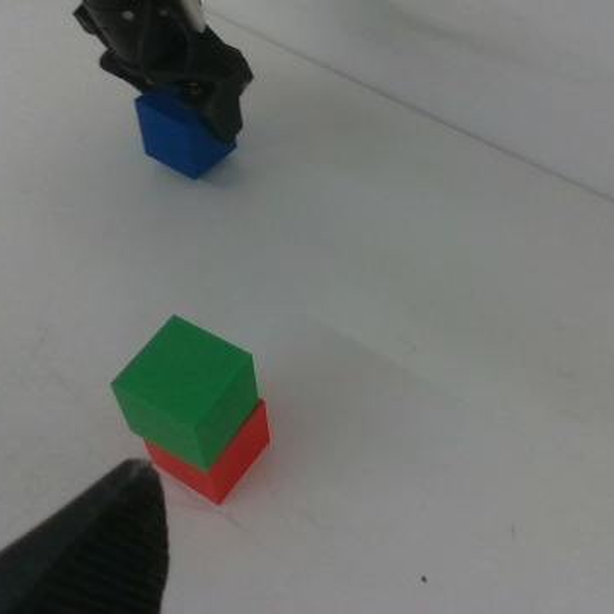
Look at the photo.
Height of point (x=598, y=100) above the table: 80 millimeters.
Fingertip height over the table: 321 millimeters.
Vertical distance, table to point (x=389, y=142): 0 millimeters.
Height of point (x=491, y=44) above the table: 89 millimeters.
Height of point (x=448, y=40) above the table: 77 millimeters.
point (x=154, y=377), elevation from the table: 97 millimeters.
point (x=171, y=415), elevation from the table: 95 millimeters.
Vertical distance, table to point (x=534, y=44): 103 millimeters.
